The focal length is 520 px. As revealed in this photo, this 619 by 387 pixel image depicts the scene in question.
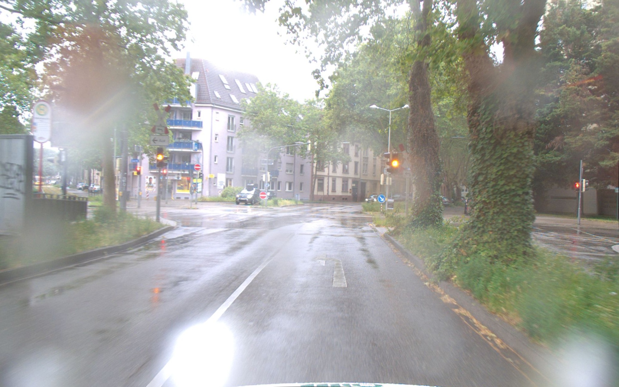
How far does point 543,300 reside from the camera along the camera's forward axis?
17.0 ft

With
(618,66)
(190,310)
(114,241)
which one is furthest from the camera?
(618,66)

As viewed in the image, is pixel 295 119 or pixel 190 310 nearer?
pixel 190 310

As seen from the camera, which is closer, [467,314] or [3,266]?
[467,314]

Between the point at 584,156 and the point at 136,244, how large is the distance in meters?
39.8

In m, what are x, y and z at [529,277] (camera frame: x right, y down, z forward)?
(2.78, 1.07, 6.73)

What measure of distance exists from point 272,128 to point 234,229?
2395cm

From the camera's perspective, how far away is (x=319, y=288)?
8474 millimetres

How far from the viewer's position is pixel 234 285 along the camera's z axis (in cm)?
856

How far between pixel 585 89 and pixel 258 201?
27.9m

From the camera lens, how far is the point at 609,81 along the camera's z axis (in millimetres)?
42677

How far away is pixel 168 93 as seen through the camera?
2243 centimetres

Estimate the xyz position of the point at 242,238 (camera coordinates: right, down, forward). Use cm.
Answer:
(-621, 394, 4475)

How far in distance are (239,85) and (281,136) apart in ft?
44.2

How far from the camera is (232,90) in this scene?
7500cm

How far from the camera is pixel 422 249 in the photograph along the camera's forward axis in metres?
12.6

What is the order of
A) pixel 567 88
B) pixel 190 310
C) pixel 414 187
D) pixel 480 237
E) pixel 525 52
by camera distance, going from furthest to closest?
pixel 567 88 → pixel 414 187 → pixel 480 237 → pixel 525 52 → pixel 190 310

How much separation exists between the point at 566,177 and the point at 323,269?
4387 centimetres

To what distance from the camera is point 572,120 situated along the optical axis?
44133mm

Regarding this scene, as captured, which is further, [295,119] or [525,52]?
[295,119]

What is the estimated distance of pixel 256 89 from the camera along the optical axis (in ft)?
228

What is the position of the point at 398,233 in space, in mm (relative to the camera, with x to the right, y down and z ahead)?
(2854, 1379, 17595)

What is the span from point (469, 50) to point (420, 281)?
3907mm
